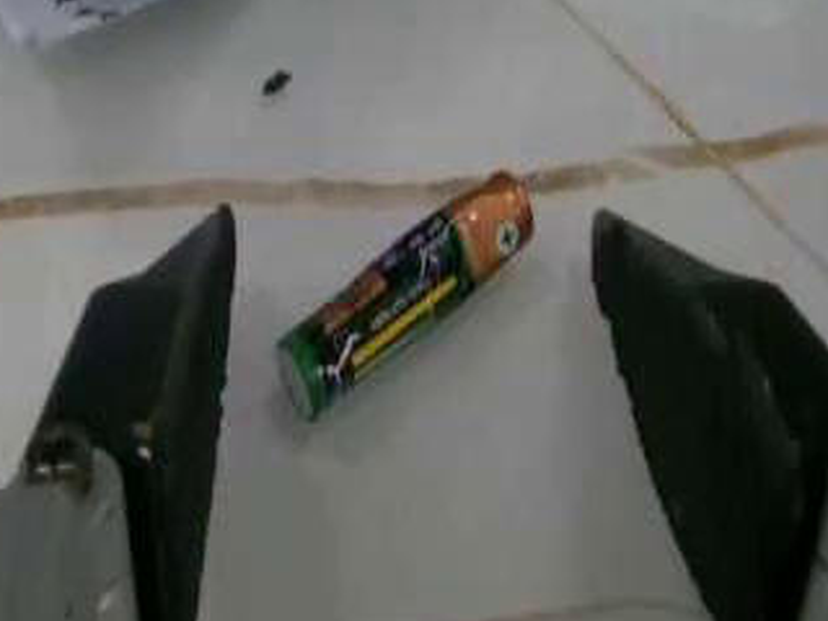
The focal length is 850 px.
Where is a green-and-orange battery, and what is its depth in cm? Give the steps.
Pixel: (407, 329)
Edges: (288, 385), (528, 192)
Size in the image = sqrt((528 - 288)^2 + (385 - 192)^2) = 308 px
Actual size: about 4.8 cm
Depth = focal length * actual size / size in the image = 850 * 4.8 / 308 = 13.2 cm
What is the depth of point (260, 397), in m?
0.13
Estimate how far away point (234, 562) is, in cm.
11.5
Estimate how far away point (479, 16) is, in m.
0.18
